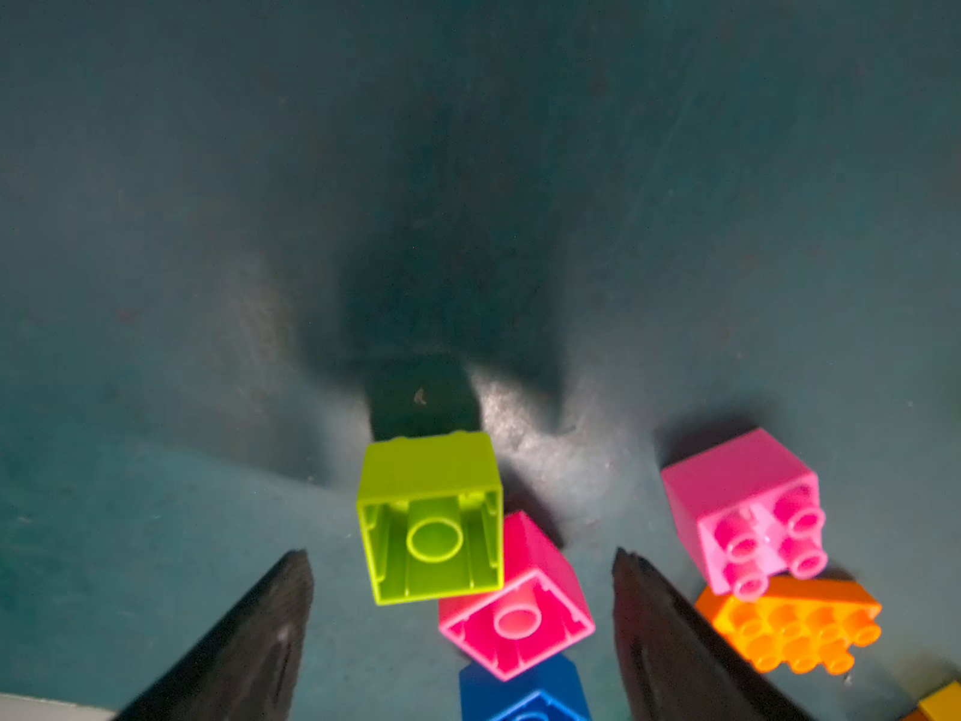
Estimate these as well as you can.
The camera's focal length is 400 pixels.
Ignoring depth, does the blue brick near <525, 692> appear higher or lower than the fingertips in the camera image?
Lower
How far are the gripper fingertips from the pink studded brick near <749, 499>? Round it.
Approx. 7 cm
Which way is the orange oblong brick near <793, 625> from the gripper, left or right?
Right
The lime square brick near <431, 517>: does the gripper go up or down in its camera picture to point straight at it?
Up
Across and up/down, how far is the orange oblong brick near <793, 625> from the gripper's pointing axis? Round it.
Right by 11 cm and down by 5 cm
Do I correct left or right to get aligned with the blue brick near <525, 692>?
Right
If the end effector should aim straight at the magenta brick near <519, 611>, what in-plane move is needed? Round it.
Right by 2 cm and down by 2 cm
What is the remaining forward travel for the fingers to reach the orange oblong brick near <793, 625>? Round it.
Approx. 2 cm
